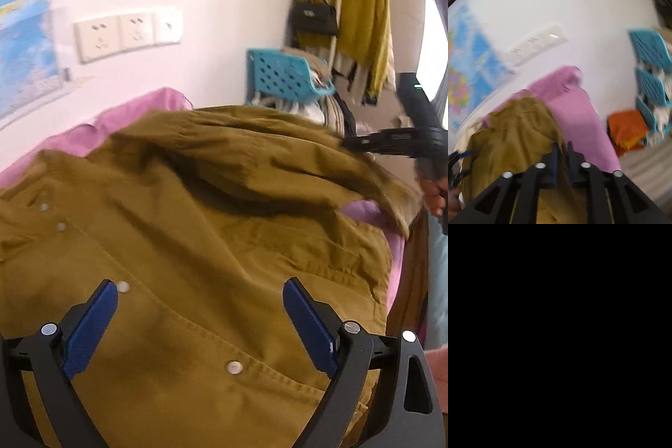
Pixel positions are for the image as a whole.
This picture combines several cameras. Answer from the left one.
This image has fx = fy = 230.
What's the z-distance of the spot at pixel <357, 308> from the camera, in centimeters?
around 20.9 cm
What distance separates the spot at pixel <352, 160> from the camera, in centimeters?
around 24.2 cm
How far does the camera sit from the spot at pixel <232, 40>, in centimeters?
around 56.9 cm
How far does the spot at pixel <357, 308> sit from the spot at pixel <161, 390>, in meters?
around 0.211 m
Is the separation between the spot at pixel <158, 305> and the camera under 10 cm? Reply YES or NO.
NO
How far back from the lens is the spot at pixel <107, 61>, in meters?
around 0.320 m
